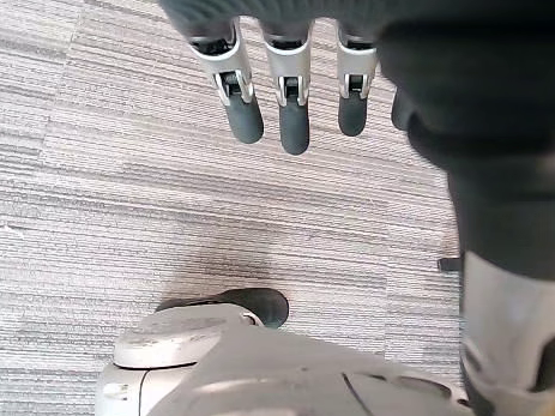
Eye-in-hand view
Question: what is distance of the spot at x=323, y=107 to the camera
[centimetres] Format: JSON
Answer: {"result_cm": 63.5}

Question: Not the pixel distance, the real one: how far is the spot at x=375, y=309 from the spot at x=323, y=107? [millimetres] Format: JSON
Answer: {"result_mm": 361}

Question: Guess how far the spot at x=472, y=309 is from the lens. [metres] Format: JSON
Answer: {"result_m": 0.075}

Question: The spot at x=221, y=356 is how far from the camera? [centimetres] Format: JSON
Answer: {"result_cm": 14.6}

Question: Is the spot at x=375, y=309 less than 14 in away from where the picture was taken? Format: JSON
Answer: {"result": false}

